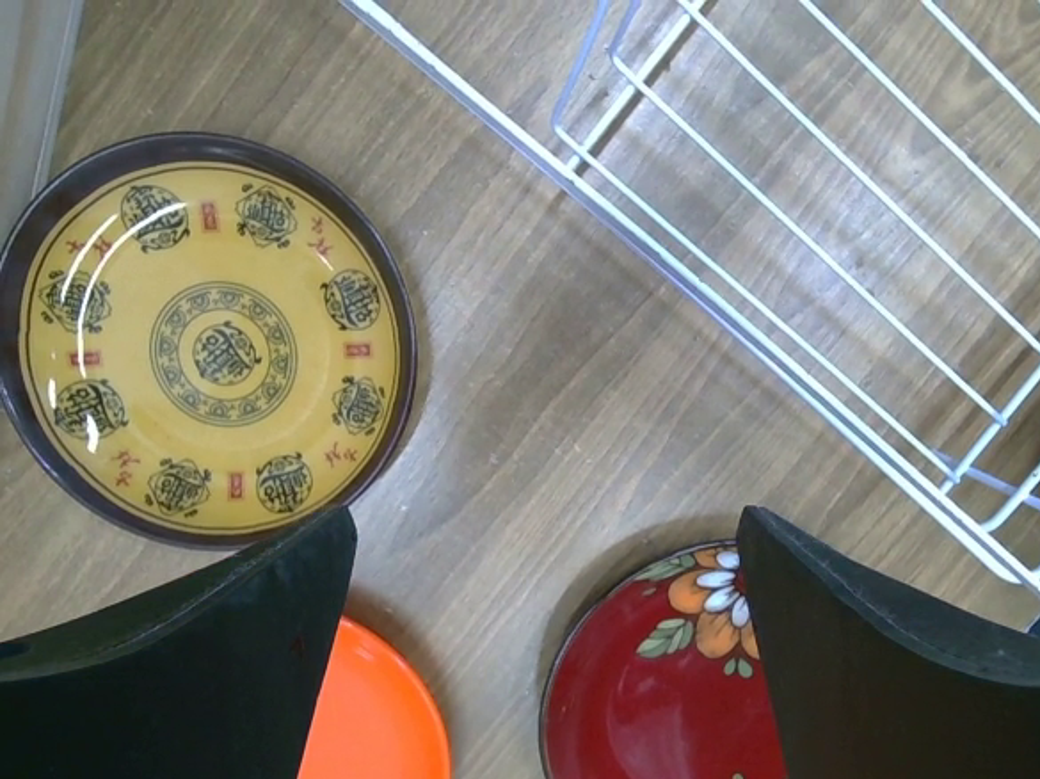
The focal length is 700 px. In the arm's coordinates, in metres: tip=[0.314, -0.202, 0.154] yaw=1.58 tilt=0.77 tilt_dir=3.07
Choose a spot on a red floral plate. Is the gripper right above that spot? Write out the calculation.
Red floral plate: pixel (651, 712)
Going straight down, the gripper lands at: (534, 445)
Error right in the image ≈ 0.048 m
Error up in the image ≈ -0.117 m
Image right, in the arm's axes = (cos(yaw), sin(yaw)) = (cos(1.58), sin(1.58)) = (-0.009, 1.000)
Image up, in the arm's axes = (-sin(yaw), cos(yaw)) = (-1.000, -0.009)
Move = error right * image right + error up * image up = 0.048 * (-0.009, 1.000) + (-0.117) * (-1.000, -0.009) = (0.117, 0.049) m
Target = tip + move = (0.314, -0.202) + (0.117, 0.049) = (0.431, -0.153) m
Length of the move = sqrt(0.117^2 + 0.049^2) = 0.127 m
Lined up (within 0.02 m)? 0.127 >= 0.02, so no
